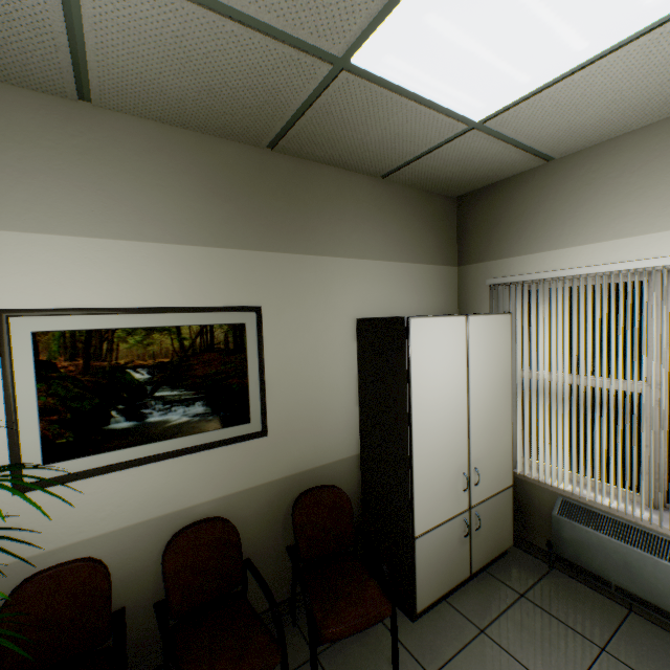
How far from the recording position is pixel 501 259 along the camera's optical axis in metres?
3.01

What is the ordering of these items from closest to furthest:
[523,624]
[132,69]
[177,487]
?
[132,69]
[177,487]
[523,624]

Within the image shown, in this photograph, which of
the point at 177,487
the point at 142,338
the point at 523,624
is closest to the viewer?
the point at 142,338

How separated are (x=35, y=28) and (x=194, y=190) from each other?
2.82ft

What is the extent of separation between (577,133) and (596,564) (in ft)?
9.89

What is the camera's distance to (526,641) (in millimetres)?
2170

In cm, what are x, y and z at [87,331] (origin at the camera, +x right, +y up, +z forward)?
(-130, 2, 176)

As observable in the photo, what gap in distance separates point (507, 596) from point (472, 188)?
3.39m

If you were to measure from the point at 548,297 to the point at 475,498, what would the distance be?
168 centimetres

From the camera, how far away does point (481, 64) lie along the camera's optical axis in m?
1.56

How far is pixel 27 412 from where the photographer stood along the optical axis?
1.64m

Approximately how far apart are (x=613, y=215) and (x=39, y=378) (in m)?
3.62

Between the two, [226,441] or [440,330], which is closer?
[226,441]

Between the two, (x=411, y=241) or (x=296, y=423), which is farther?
(x=411, y=241)

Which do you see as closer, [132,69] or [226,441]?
[132,69]

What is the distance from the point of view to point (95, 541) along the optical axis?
1815 millimetres

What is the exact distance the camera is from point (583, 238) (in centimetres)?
248

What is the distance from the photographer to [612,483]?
2.39 metres

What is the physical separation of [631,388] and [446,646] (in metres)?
2.15

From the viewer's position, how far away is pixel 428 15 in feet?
4.25

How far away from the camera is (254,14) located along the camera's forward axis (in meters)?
1.26

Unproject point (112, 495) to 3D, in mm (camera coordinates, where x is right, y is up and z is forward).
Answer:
(-1230, -888, 1852)

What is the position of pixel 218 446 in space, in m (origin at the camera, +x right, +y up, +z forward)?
(-0.74, -0.71, 2.13)
